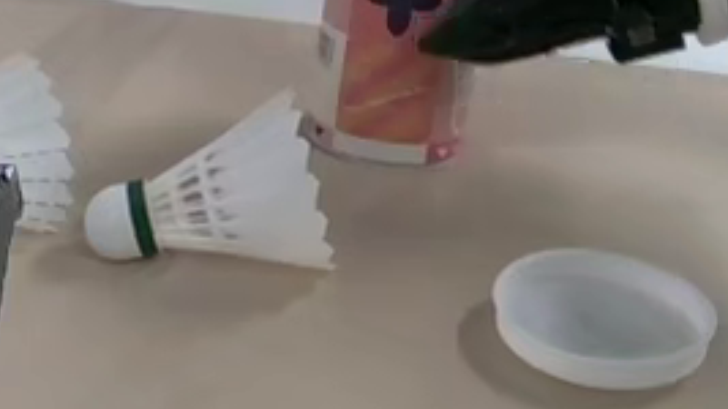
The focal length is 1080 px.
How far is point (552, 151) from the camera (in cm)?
47.4
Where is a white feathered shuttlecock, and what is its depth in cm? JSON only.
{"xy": [238, 197], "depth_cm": 34.9}
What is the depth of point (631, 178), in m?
0.450
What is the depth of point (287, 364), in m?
0.305
